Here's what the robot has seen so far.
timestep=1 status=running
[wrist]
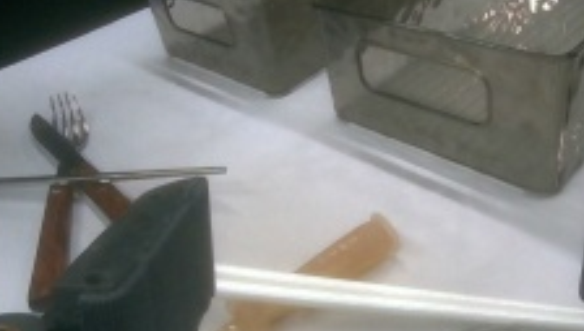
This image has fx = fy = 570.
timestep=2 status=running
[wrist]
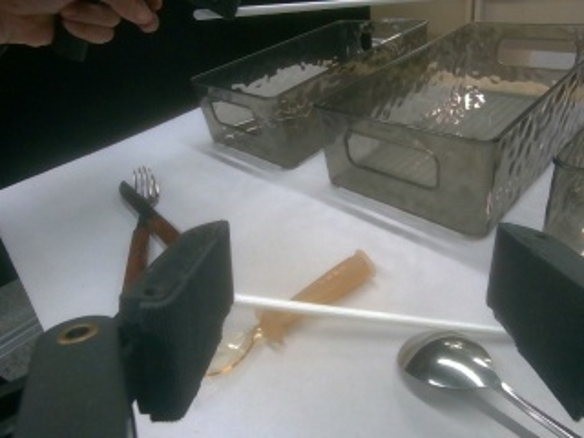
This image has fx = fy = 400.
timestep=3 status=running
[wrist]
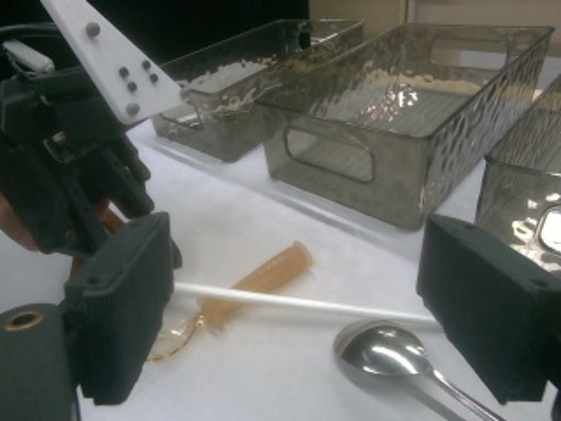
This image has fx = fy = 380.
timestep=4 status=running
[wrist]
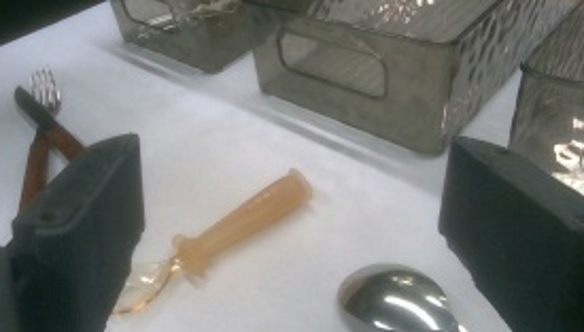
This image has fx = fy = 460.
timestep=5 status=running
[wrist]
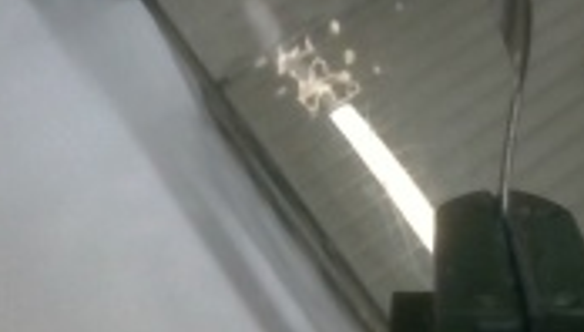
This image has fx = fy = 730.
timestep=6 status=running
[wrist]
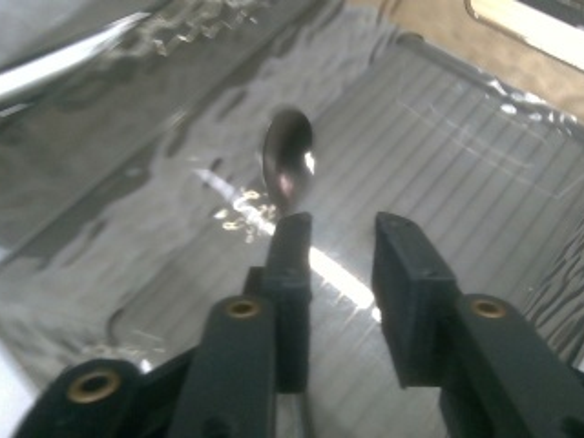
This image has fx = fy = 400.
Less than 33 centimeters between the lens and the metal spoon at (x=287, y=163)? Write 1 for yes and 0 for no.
1
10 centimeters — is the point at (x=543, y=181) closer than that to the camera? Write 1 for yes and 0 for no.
0
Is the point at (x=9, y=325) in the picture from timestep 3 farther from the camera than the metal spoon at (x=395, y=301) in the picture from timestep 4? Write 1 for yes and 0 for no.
0
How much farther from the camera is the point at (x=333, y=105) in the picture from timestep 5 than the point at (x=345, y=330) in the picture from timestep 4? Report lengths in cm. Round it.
5
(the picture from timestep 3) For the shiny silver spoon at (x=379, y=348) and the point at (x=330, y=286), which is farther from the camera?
point at (x=330, y=286)
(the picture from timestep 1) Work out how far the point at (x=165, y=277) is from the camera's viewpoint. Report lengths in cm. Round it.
8
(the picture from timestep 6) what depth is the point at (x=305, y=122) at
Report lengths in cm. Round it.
22
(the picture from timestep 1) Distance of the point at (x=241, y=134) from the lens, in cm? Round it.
37
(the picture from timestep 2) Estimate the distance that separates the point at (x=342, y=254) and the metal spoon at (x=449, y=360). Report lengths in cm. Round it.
11
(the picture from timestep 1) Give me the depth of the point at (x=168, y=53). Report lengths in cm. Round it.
49
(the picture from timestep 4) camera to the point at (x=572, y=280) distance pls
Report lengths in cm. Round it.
7
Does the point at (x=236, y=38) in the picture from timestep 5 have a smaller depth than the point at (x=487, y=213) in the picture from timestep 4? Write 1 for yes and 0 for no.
0
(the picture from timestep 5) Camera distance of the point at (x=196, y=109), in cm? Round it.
27
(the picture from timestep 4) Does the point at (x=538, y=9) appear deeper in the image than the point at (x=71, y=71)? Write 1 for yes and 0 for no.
0
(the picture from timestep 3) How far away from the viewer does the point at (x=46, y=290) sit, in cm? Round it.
28
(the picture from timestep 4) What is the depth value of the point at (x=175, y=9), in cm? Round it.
37
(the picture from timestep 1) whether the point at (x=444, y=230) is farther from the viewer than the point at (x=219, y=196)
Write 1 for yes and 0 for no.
0
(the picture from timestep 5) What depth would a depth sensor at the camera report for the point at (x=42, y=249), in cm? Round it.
25
